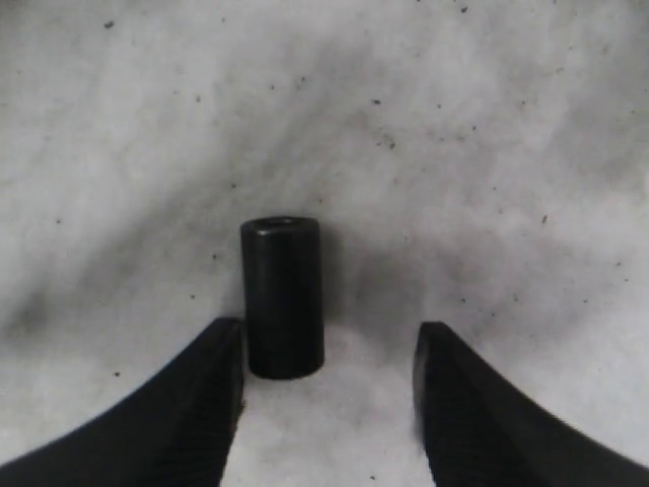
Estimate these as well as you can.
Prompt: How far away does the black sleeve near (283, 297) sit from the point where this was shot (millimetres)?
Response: 105 millimetres

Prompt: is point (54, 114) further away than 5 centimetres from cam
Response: yes

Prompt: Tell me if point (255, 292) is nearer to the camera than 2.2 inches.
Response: no

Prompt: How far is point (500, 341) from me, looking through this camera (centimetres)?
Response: 13.1 centimetres

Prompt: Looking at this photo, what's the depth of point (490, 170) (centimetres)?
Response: 12.2 centimetres

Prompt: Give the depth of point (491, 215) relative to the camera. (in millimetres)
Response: 124 millimetres

